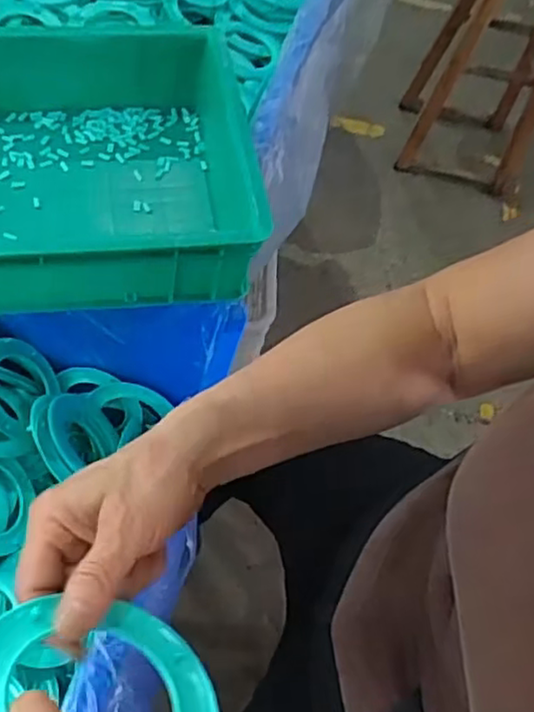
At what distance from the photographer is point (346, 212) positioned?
1660 millimetres

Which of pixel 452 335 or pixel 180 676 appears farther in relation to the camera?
pixel 452 335

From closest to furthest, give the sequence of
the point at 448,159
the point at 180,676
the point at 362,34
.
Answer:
the point at 180,676, the point at 362,34, the point at 448,159

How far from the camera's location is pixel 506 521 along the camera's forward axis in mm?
275

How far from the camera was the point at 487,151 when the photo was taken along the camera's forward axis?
5.952 ft

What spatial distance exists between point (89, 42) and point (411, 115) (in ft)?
4.550

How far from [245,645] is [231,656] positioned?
2.8cm

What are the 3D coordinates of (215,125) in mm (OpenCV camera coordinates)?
(-56, -226, 693)

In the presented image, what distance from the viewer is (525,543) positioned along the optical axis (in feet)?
0.862

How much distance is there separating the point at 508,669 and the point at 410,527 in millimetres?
195

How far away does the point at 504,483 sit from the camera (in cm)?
28.5

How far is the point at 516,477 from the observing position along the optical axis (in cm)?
28.2

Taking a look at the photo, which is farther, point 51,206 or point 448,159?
point 448,159

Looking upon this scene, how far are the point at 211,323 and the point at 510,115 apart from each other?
4.812 feet

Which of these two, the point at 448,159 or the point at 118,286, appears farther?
the point at 448,159

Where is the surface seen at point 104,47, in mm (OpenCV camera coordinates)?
(-152, -280, 629)

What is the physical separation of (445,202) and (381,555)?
55.92 inches

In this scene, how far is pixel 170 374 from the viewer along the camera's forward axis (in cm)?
66.8

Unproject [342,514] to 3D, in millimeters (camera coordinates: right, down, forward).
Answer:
(68, 154, 656)

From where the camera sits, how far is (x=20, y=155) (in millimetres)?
624

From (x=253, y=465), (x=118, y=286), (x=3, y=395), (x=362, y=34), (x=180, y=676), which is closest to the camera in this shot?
(x=180, y=676)

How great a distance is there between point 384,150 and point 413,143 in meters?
0.122

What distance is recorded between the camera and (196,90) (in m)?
0.691
